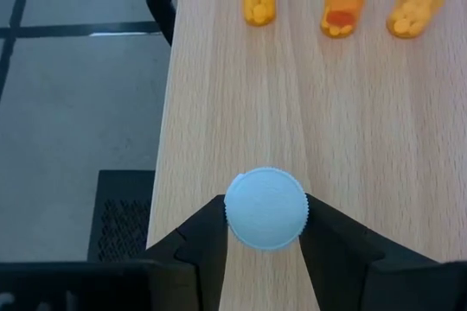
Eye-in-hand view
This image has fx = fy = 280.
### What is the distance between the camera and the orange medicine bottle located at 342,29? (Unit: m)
Roughly 0.168 m

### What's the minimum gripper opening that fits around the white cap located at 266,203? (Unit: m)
Roughly 0.025 m

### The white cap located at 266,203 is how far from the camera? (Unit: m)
Roughly 0.086 m

